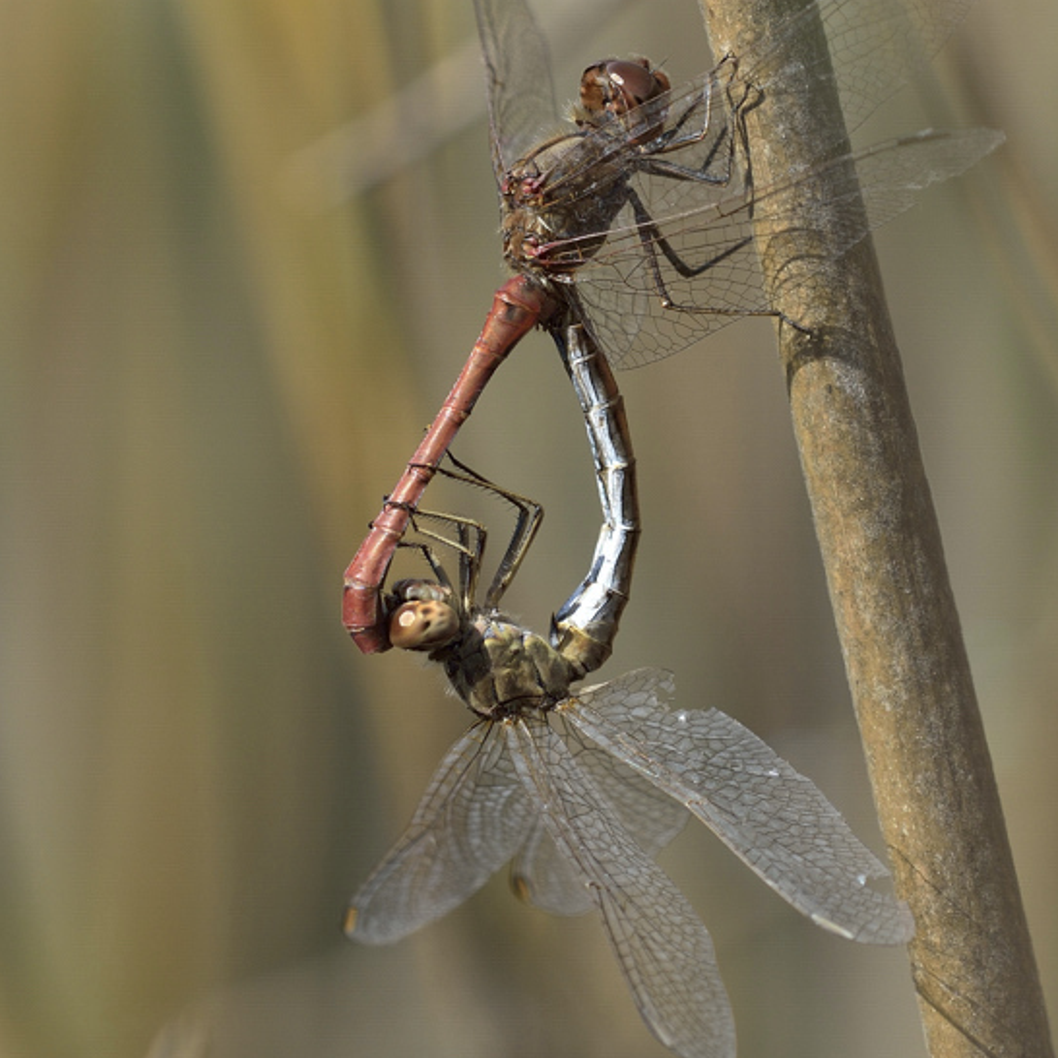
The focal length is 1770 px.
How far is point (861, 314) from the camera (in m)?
0.083
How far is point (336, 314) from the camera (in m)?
0.137
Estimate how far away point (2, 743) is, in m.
0.136
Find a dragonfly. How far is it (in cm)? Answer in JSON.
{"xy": [681, 186], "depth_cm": 10.9}
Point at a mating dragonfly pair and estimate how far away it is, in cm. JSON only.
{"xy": [632, 299], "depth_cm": 11.4}
